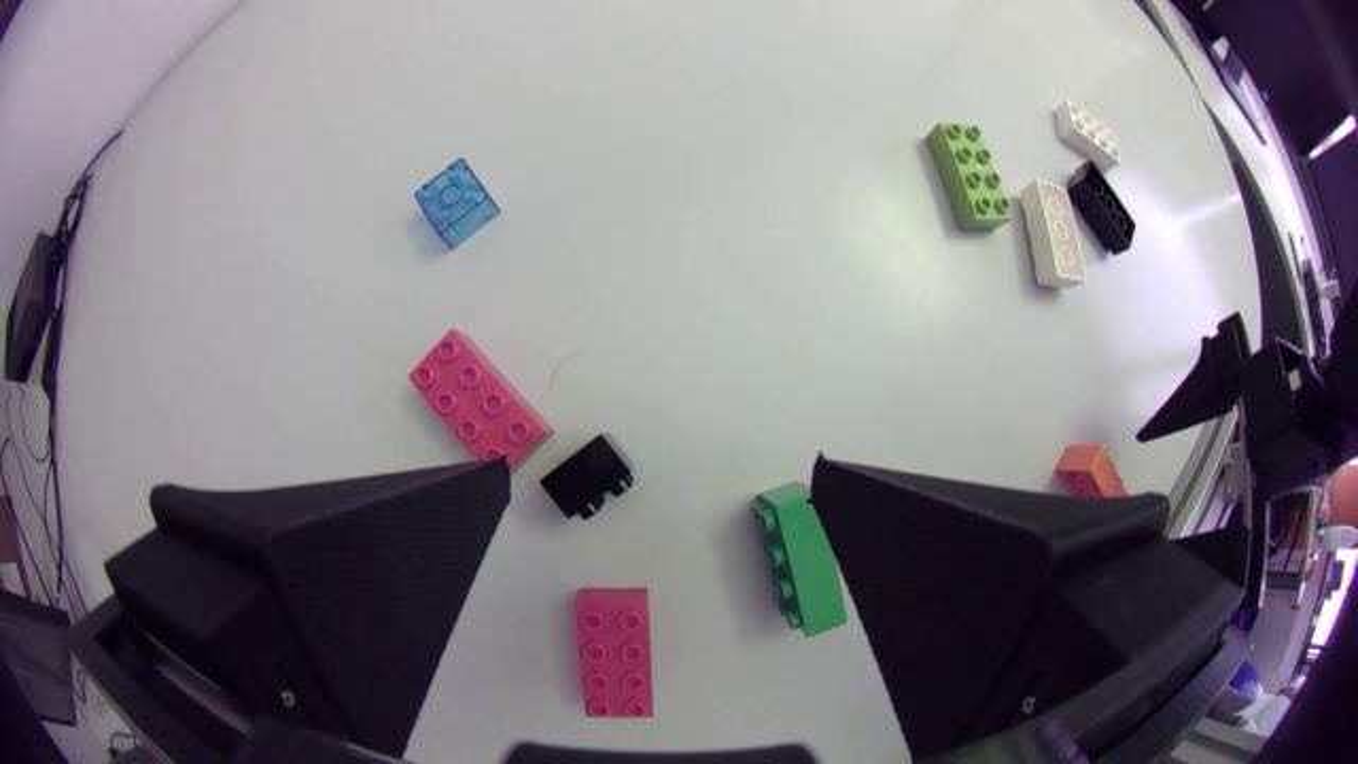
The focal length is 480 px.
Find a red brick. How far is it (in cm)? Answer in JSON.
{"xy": [484, 393], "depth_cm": 19.3}
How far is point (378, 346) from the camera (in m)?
0.217
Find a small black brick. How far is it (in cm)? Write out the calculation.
Position in the image: (584, 476)
Opposite edges: (571, 455), (604, 499)
Size in pixels = √((604 - 571)² + (499 - 455)²) = 55 px
Actual size ≈ 2.1 cm
Distance = focal length × actual size / size in pixels = 480 × 2.1 / 55 = 18.3 cm
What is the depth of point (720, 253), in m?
0.224
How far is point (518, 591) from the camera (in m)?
0.198
